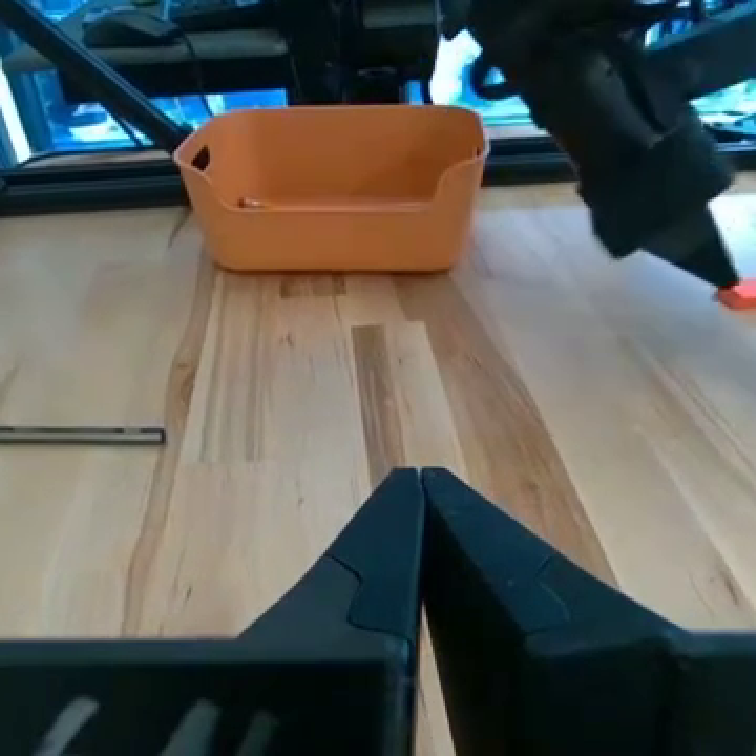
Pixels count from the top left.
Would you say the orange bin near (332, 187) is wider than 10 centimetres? yes
